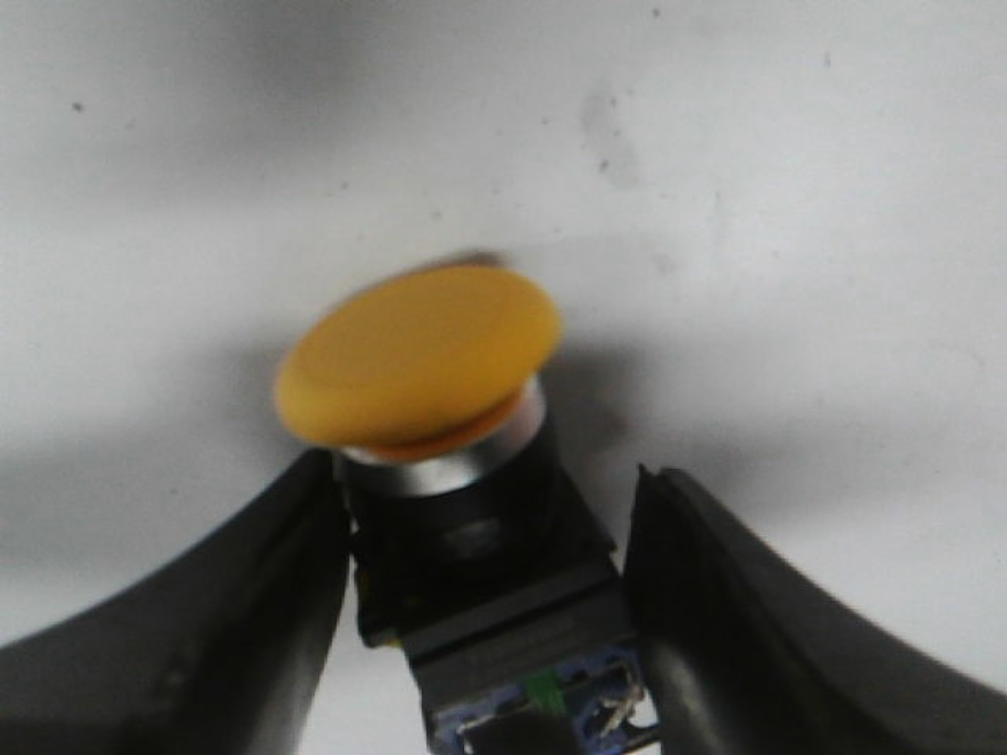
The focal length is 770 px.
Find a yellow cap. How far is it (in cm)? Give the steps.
Pixel: (417, 353)
Edges: (292, 434), (534, 283)
Size in the image = √((534 - 292)² + (434 - 283)²) = 285 px
Actual size ≈ 3.9 cm
Distance from the camera = focal length · actual size / size in the image = 770 · 3.9 / 285 = 10.5 cm
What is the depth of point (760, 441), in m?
0.140
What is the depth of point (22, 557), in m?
0.117
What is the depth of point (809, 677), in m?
0.071
